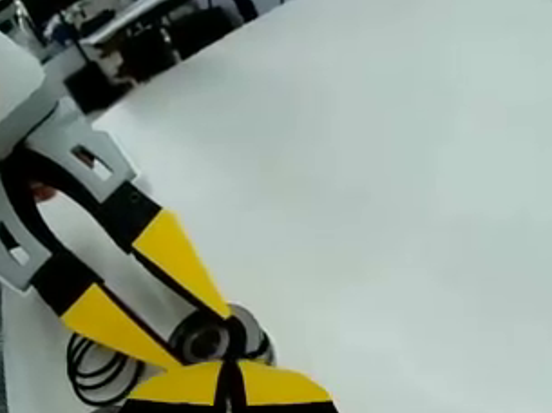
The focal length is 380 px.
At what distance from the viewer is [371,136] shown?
0.228 meters

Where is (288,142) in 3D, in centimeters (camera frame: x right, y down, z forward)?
(0.9, -4.3, 25.8)

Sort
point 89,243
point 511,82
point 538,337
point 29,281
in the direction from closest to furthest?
point 538,337 → point 29,281 → point 511,82 → point 89,243

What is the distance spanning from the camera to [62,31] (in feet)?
8.224

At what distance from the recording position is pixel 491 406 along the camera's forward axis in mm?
101

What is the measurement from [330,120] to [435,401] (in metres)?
0.194

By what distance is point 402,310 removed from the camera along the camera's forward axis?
0.466 ft

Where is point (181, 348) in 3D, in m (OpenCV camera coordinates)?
(-0.036, 0.057, 0.141)

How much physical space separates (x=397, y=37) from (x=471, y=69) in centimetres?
10.3

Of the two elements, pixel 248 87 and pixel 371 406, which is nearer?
pixel 371 406

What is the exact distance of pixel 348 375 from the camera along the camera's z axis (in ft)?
0.431

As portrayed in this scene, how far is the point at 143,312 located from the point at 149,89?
37.9cm

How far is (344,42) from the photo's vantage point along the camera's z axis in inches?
13.75

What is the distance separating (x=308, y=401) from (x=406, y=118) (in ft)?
0.626

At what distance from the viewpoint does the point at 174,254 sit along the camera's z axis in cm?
14.4

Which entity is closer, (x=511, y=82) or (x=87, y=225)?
(x=511, y=82)

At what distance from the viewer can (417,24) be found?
0.322m

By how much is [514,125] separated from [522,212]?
0.214ft

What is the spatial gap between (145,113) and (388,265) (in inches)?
13.77

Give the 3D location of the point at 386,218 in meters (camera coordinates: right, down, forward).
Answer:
(0.053, 0.006, 0.179)

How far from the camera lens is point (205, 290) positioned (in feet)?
0.467

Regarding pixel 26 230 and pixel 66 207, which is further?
pixel 66 207

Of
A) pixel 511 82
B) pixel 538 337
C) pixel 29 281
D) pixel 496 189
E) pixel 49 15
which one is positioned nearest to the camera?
pixel 538 337
